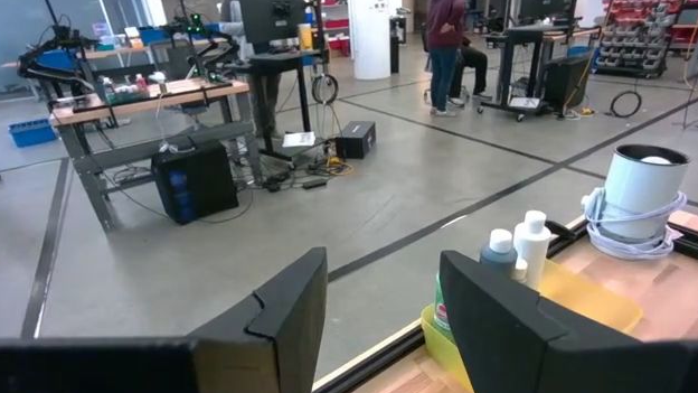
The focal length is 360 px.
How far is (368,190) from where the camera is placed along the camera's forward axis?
7.410ft

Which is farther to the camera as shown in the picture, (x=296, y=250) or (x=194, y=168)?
(x=194, y=168)

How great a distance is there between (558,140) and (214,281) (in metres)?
2.40

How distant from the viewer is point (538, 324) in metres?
0.06

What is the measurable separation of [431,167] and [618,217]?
1.87 m

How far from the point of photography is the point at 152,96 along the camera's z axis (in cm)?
158.4

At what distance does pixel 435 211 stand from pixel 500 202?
374mm

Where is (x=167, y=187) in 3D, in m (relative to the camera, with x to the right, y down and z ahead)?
(-1.012, -0.050, 2.012)

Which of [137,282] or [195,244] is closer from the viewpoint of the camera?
[137,282]

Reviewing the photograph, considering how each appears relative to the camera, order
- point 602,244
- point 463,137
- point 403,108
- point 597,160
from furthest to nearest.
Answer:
point 403,108 → point 463,137 → point 597,160 → point 602,244

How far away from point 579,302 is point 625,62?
4.26 meters

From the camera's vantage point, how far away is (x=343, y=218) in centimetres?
202.6

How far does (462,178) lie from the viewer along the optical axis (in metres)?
2.25

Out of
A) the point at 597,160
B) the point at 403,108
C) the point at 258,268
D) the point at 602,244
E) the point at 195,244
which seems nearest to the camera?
the point at 602,244

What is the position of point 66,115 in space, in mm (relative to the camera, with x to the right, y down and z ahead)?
(-1177, -336, 1503)

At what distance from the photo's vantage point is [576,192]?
202.9cm

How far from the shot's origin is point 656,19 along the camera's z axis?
3.48 metres

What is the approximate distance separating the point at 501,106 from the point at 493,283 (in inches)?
133.50

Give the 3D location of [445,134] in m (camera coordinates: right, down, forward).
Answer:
(0.753, -0.479, 2.824)

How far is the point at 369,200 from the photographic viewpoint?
2156mm

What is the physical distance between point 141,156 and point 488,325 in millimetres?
2315

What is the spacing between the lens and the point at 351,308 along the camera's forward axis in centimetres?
152.4

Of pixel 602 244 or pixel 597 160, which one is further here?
pixel 597 160
